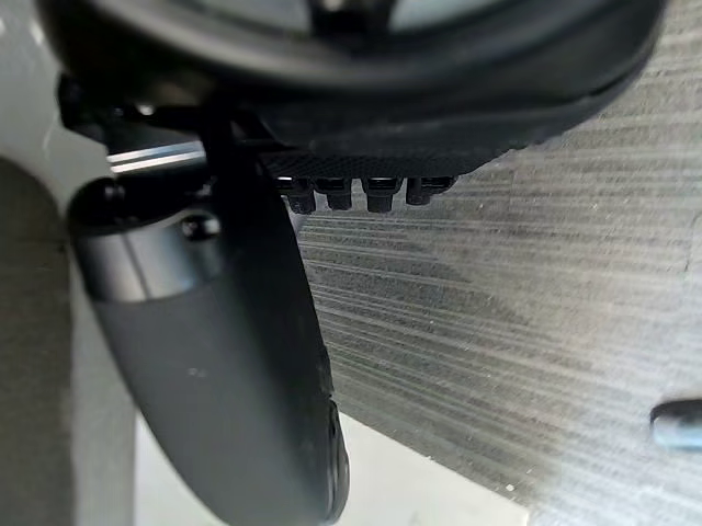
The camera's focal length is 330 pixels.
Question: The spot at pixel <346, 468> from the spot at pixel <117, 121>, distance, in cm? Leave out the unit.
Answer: 9.0

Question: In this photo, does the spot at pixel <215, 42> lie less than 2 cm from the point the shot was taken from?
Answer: No

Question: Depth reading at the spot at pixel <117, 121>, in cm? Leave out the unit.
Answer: 4.6

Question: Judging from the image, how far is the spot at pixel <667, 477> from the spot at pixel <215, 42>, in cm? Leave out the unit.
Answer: 70.1

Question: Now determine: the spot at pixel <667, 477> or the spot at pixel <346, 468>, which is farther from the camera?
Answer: spot at pixel <667, 477>

